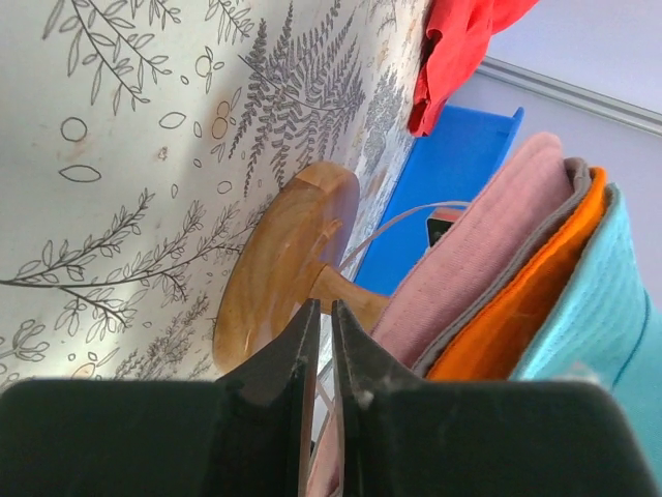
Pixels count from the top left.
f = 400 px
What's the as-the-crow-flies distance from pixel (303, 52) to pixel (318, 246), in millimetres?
103
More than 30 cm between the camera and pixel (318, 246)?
No.
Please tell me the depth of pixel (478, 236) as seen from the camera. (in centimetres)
16.0
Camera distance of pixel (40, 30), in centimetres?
7.6
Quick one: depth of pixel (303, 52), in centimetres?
17.3
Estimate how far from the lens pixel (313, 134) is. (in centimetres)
22.4
